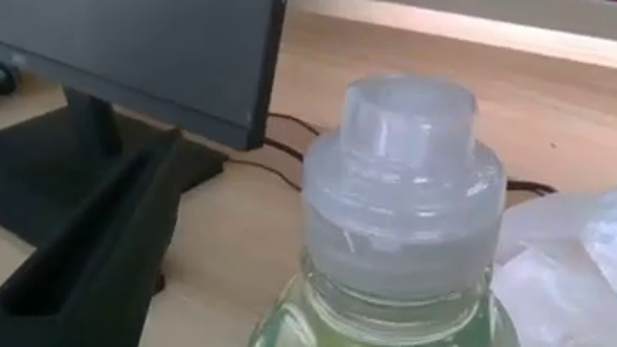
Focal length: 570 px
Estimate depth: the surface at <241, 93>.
I'd say 0.351 meters.
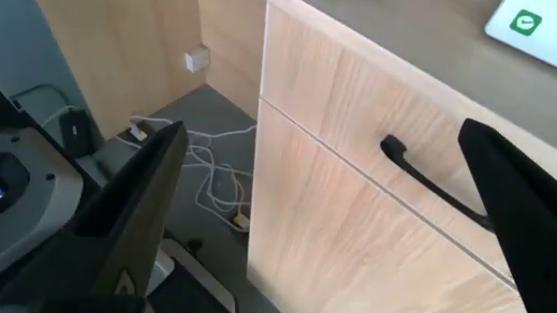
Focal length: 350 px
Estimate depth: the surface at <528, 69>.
I'd say 0.261 meters.
